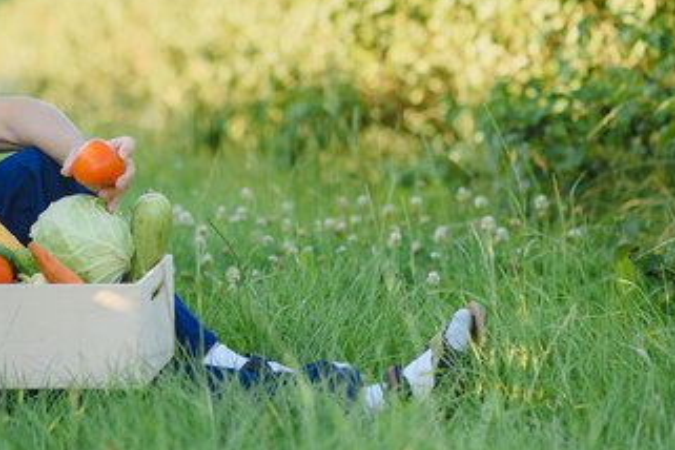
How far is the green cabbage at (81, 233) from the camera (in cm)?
363.3
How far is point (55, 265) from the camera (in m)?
3.549
